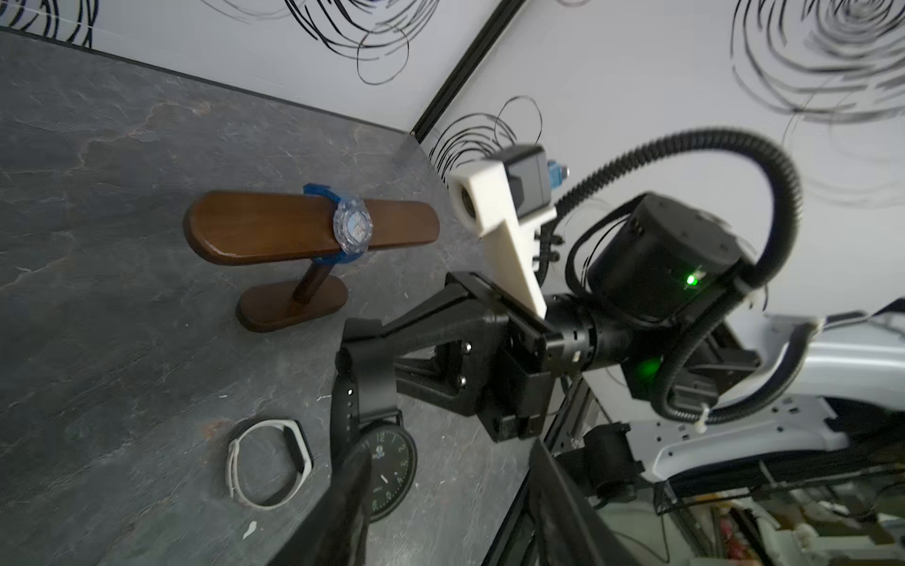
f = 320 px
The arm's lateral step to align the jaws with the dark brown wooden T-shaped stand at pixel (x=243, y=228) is 5 inches left.
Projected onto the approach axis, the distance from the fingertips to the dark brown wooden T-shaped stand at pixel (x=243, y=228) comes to 6 inches.
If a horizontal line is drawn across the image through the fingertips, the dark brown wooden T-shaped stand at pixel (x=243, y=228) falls above it.
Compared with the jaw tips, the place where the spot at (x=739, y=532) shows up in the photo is lower.
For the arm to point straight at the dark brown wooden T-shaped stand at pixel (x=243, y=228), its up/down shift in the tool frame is 1 inch up.
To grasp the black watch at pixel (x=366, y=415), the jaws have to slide left.
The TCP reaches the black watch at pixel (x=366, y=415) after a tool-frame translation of 2 inches left, 1 inch down and 2 inches forward.
